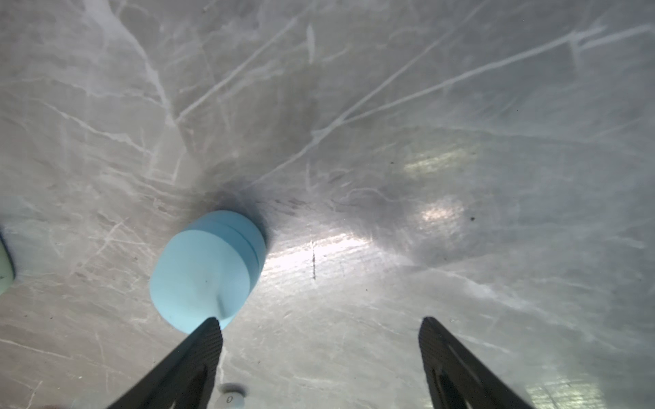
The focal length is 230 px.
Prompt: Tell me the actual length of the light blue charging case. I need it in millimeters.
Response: Around 59 mm long.

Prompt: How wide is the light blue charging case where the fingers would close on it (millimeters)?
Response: Around 38 mm across.

